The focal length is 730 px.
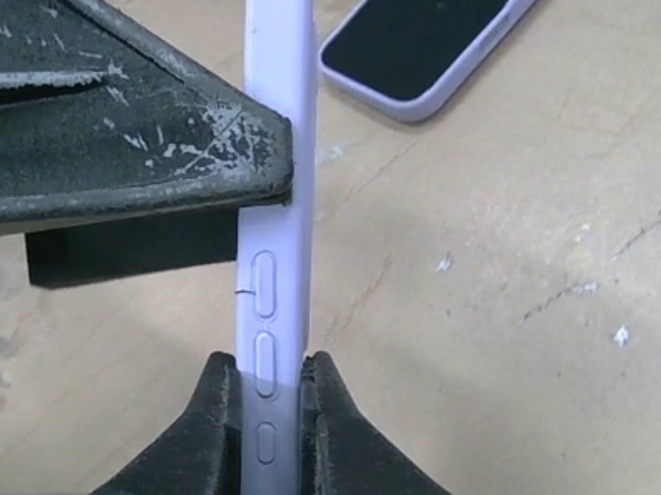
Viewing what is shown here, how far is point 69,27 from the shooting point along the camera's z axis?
0.123 meters

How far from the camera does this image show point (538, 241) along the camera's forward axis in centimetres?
27.9

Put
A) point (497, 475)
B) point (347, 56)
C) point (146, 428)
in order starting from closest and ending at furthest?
point (497, 475) → point (146, 428) → point (347, 56)

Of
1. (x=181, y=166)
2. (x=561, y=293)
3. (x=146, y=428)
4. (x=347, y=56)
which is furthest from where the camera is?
(x=347, y=56)

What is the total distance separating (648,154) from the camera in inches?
11.00

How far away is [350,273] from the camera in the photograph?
306mm

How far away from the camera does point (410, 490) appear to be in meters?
0.080

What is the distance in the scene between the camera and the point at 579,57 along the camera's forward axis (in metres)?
0.314

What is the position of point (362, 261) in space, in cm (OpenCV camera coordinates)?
(1.3, 0.6, 30.6)

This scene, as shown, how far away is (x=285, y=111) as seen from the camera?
0.422ft

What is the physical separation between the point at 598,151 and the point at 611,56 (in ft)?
0.152

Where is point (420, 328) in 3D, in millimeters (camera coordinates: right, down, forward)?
(34, 31, 280)

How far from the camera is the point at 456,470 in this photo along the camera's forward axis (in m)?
0.248

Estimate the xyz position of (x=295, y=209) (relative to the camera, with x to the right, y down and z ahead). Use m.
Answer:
(-0.006, -0.006, 0.128)

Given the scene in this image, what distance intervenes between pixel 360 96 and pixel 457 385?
145 millimetres

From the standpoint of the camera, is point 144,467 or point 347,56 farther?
point 347,56

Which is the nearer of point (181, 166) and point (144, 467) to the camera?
point (144, 467)

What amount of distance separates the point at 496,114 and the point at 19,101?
9.13 inches

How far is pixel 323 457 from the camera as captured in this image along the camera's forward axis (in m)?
0.089

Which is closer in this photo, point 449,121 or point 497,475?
point 497,475

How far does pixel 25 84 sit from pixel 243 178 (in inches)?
1.53

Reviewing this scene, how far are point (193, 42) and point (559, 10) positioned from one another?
20.5 cm
